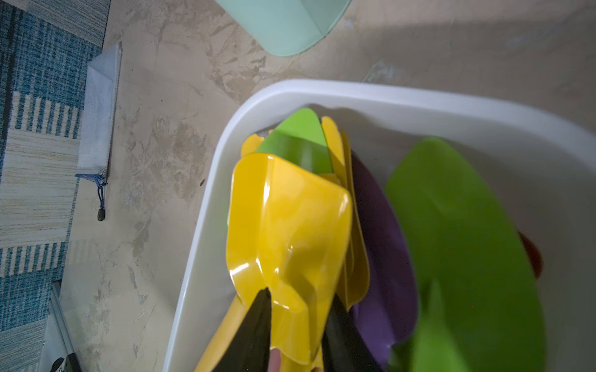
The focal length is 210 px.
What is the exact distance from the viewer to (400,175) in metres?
0.105

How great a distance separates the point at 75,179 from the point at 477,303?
0.770 m

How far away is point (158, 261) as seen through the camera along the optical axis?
0.923ft

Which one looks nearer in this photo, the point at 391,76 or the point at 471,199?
the point at 471,199

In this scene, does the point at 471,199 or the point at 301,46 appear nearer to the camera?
the point at 471,199

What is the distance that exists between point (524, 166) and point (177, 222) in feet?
0.984

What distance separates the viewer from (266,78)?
0.647 ft

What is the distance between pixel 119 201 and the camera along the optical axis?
1.175ft

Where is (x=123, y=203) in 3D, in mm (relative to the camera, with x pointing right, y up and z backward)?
(-284, -30, -348)

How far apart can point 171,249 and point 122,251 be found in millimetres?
147

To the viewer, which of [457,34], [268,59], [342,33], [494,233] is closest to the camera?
[494,233]

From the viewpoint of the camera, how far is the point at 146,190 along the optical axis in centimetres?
30.9

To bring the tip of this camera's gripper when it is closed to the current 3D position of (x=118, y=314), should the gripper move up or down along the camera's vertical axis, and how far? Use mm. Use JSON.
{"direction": "down", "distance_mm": 147}

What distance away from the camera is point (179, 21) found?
0.935 feet

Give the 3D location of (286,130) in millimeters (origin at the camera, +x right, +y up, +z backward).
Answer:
(-4, 26, -108)

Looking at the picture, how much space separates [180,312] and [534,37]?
0.248 m

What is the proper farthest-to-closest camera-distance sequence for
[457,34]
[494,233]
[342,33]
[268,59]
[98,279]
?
[98,279] > [268,59] > [342,33] > [457,34] > [494,233]

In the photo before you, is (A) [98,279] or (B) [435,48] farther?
(A) [98,279]

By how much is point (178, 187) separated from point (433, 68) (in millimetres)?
279

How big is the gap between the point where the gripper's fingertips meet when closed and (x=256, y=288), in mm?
24

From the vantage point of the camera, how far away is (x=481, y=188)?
0.282 ft

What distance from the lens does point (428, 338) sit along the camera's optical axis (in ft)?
0.310

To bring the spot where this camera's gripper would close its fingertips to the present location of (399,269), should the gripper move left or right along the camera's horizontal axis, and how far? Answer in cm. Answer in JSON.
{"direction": "right", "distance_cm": 4.4}

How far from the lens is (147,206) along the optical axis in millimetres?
305

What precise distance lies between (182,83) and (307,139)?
0.249 meters

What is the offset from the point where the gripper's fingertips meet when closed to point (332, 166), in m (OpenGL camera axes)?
(0.017, 0.058, -0.001)

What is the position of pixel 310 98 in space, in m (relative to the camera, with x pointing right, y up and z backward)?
(0.008, 0.038, -0.100)
